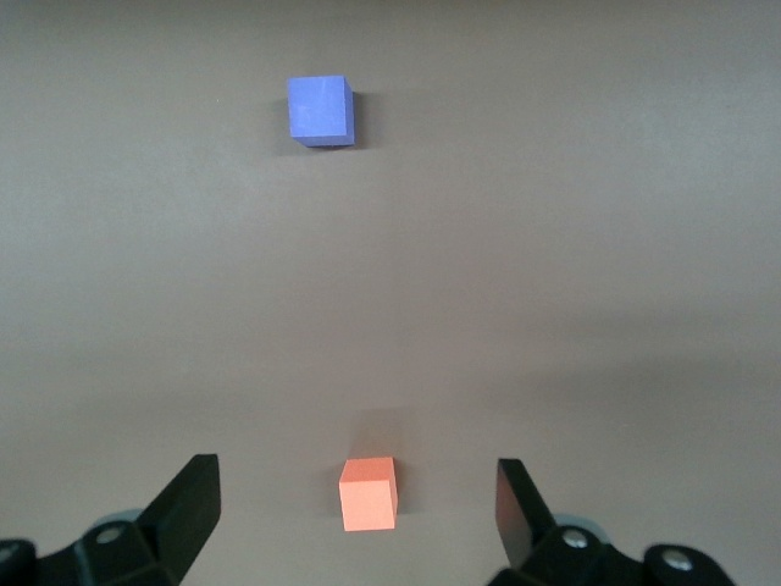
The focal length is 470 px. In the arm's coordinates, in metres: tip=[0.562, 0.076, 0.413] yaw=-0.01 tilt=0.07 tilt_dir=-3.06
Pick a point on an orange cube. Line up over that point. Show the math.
Orange cube: pixel (367, 495)
Spot straight below the gripper: (405, 302)
Offset right in the picture ≈ -0.046 m
Offset up in the picture ≈ -0.223 m
Picture right, in the arm's axes = (cos(yaw), sin(yaw)) = (cos(-0.01), sin(-0.01)) = (1.000, -0.010)
Picture up, in the arm's axes = (-sin(yaw), cos(yaw)) = (0.010, 1.000)
Move = offset right · picture right + offset up · picture up = -0.046 · (1.000, -0.010) + (-0.223) · (0.010, 1.000) = (-0.048, -0.223) m
Goal = tip + move = (0.562, 0.076) + (-0.048, -0.223) = (0.514, -0.147) m
Length of the move = √((-0.048)² + (-0.223)²) = 0.228 m
Lined up before moving (within 0.02 m)? 0.228 ≥ 0.02, so no
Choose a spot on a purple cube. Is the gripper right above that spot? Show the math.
Purple cube: pixel (320, 110)
Spot straight below the gripper: (405, 302)
Offset right in the picture ≈ -0.084 m
Offset up in the picture ≈ 0.210 m
Picture right, in the arm's axes = (cos(yaw), sin(yaw)) = (cos(-0.01), sin(-0.01)) = (1.000, -0.010)
Picture up, in the arm's axes = (-sin(yaw), cos(yaw)) = (0.010, 1.000)
Move = offset right · picture right + offset up · picture up = -0.084 · (1.000, -0.010) + 0.210 · (0.010, 1.000) = (-0.082, 0.211) m
Goal = tip + move = (0.562, 0.076) + (-0.082, 0.211) = (0.480, 0.287) m
Length of the move = √((-0.082)² + 0.211²) = 0.226 m
Lined up (within 0.02 m)? 0.226 ≥ 0.02, so no
